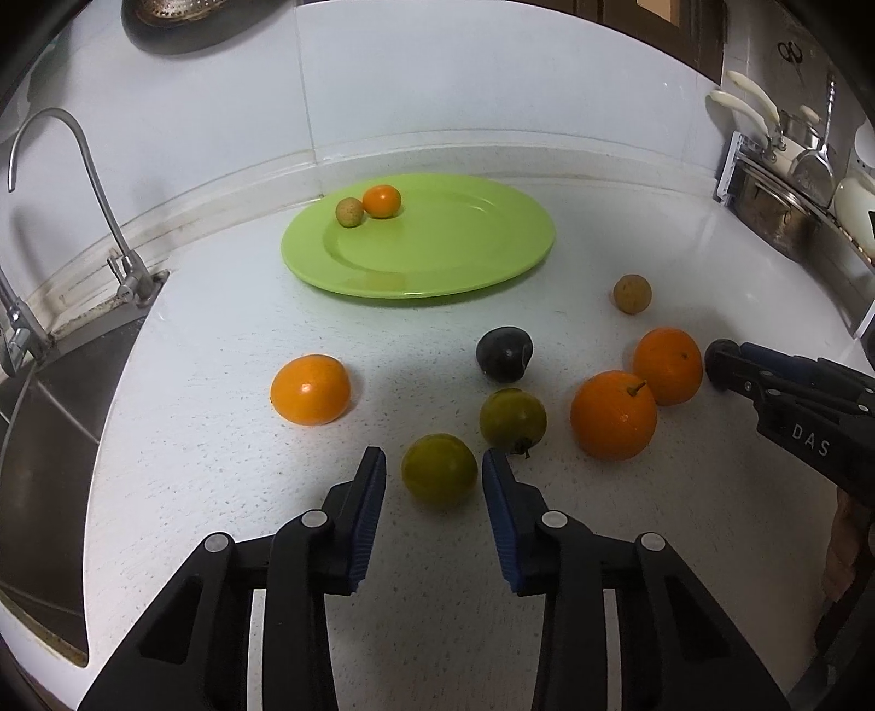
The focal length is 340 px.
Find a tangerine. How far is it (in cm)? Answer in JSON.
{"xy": [310, 389], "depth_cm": 13.6}
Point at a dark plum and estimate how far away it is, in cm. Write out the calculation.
Position in the image: (503, 354)
Edges: (491, 380), (514, 326)
Size in pixels = sqrt((514 - 491)^2 + (380 - 326)^2) = 59 px
Actual size: about 2.8 cm
Distance from the camera = focal length * actual size / size in pixels = 340 * 2.8 / 59 = 16.1 cm
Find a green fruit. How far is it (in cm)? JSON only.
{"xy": [438, 475], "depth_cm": 11.6}
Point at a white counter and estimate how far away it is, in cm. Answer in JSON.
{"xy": [220, 470], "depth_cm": 13.7}
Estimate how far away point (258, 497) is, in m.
0.13
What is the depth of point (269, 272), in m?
0.24
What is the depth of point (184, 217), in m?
0.29
